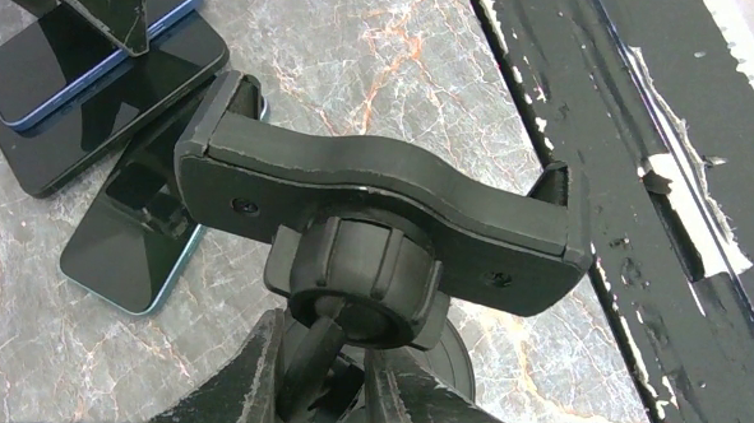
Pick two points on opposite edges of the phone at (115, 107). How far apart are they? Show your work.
Actual span ≈ 14.8 cm
Endpoints: (11, 166), (225, 46)
Span in pixels = √((225 - 11)² + (166 - 46)²) = 245 px
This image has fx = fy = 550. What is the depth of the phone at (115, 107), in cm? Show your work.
Depth = focal length × actual span / span in pixels = 550 × 14.8 / 245 = 33.2 cm
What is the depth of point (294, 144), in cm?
9.7
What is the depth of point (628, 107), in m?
0.303
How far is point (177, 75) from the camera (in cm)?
32.8
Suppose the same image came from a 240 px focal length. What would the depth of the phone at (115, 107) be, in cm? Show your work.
Depth = focal length × actual span / span in pixels = 240 × 14.8 / 245 = 14.5 cm
